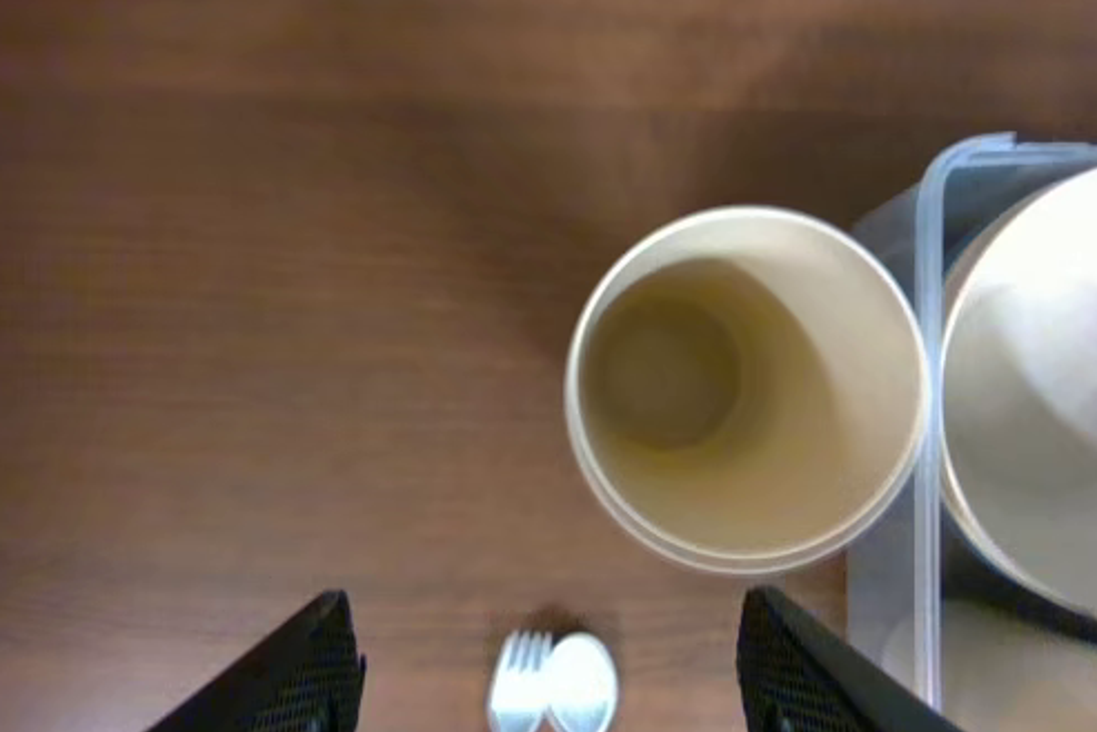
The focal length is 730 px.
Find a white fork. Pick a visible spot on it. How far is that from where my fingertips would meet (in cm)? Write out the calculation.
Where the fingertips would meet: pixel (549, 626), depth ≈ 9.5 cm
White fork: pixel (517, 688), depth ≈ 34.6 cm
Ahead = object depth - fingertip depth = 34.6 - 9.5 = 25.1 cm
Right of the fingertips ≈ -1.8 cm
Down from the fingertips ≈ 11.9 cm
Distance = √(ahead² + right² + down²) = √(25.1² + (-1.8)² + 11.9²) = 27.8 cm
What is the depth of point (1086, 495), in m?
0.318
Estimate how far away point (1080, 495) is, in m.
0.318
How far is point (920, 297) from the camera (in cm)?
24.9
